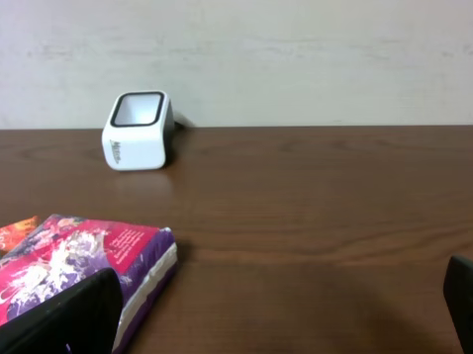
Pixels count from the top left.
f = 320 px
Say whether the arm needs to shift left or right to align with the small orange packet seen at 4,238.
Left

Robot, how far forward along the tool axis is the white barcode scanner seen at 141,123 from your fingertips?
38.8 cm

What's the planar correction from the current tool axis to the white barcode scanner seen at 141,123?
Left: 20.1 cm, down: 5.6 cm

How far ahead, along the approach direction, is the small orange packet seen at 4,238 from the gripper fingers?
18.3 cm

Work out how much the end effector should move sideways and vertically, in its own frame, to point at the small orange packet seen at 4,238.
Left: 26.7 cm, down: 11.5 cm

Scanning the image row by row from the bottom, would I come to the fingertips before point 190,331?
No

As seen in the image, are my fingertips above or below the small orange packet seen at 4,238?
Below

